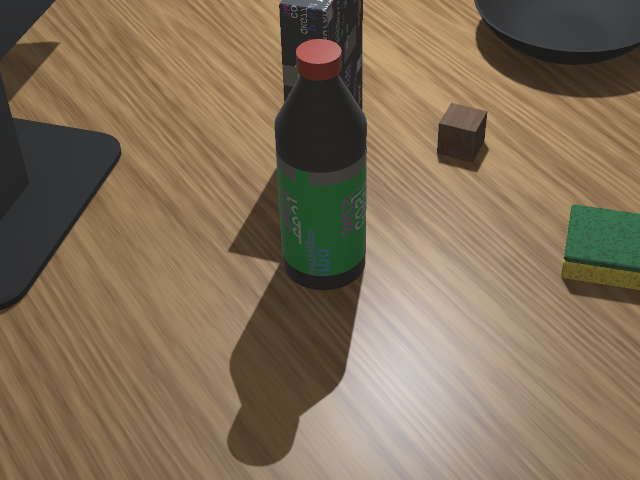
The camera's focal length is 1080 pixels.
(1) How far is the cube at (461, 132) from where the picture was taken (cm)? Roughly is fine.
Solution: 91 cm.
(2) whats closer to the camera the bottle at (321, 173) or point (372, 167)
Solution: The bottle at (321, 173).
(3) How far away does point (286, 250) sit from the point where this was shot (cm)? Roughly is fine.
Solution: 81 cm.
